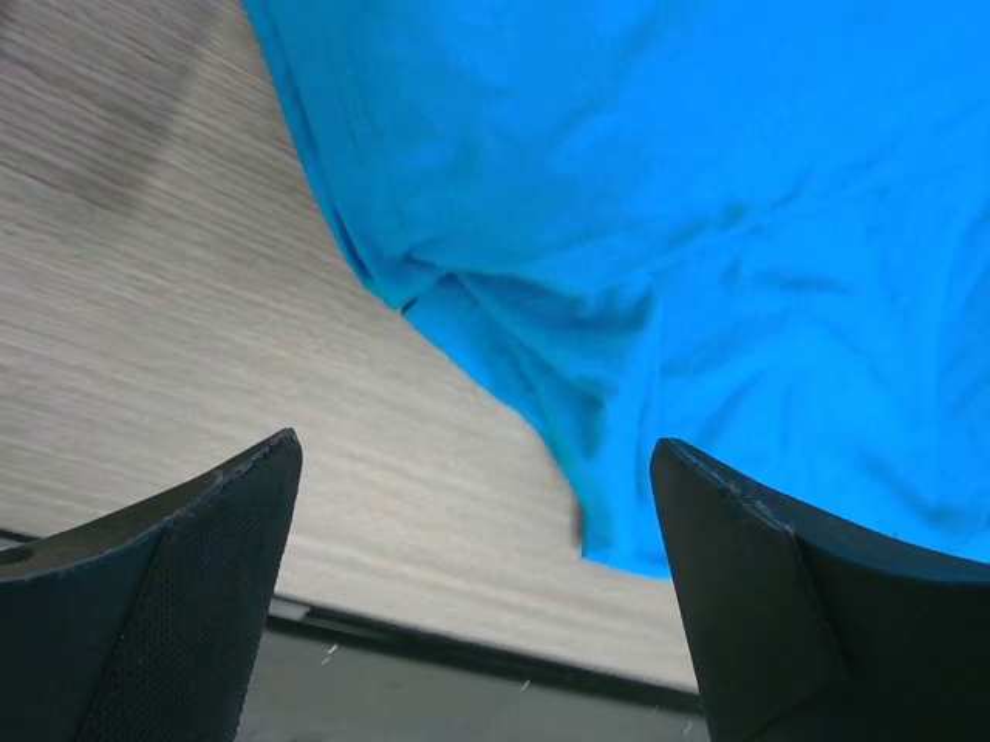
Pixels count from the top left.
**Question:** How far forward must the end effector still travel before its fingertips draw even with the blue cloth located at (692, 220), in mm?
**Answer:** About 122 millimeters.

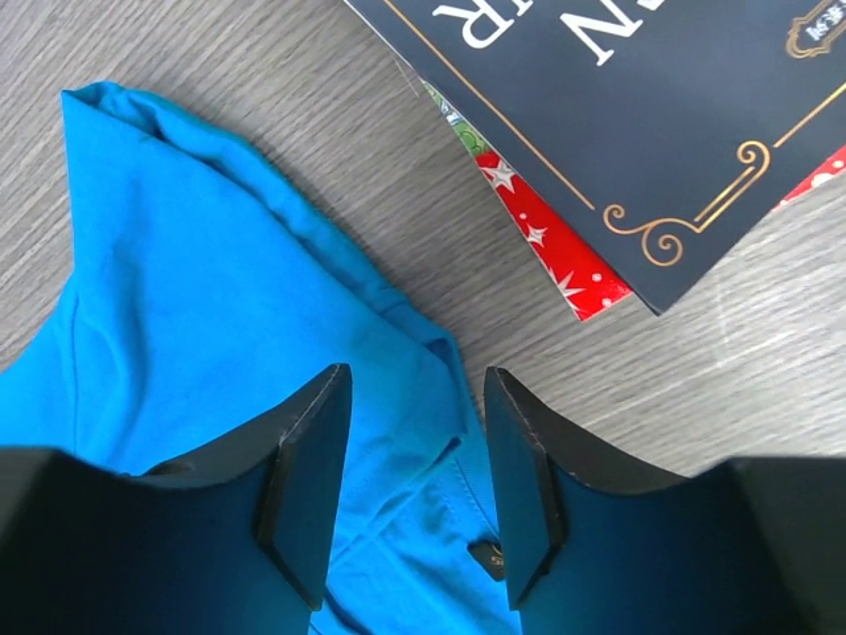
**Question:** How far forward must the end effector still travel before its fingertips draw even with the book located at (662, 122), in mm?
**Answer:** About 13 millimeters.

